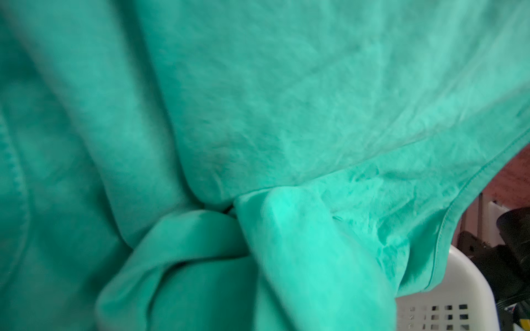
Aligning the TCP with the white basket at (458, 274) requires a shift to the right.
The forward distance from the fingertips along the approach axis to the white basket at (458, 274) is 6.8 centimetres.
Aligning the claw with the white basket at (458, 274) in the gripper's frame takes 21.5 centimetres right and 10.5 centimetres down.
